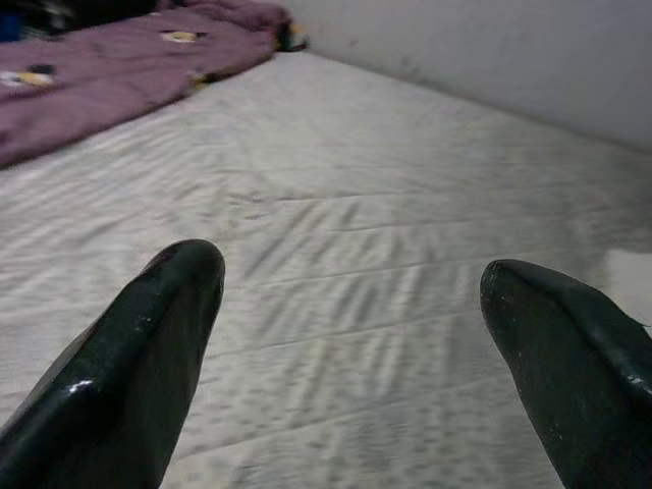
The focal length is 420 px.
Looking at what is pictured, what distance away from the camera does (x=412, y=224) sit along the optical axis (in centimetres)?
72.3

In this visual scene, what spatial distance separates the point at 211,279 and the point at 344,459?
0.364 metres

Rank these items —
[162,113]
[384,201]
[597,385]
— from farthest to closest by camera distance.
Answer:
[162,113] > [384,201] > [597,385]

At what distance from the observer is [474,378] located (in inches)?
19.45

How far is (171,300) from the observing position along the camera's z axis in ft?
0.232

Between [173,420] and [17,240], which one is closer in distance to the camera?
[173,420]

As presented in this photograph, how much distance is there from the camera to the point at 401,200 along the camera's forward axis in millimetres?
779

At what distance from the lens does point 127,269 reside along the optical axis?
542 millimetres

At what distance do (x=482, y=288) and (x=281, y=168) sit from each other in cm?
72.2

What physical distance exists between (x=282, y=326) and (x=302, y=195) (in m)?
0.298

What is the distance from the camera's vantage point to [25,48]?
100.9cm

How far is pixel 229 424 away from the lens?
405 millimetres

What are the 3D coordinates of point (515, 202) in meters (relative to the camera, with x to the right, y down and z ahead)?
(0.385, -0.088, 0.846)

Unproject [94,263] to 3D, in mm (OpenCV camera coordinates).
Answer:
(-306, 24, 541)

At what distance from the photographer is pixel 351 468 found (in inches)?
15.41

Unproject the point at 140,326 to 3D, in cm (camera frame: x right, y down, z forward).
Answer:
(-2.9, 1.2, 6.3)

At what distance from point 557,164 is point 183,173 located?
87.6 centimetres

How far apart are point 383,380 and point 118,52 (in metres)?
1.074

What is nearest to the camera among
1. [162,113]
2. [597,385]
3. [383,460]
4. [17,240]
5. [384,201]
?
[597,385]

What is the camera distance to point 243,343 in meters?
0.480

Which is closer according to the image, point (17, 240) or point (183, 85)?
point (17, 240)

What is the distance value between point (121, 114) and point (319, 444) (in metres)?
0.765

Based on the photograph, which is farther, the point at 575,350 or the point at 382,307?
the point at 382,307
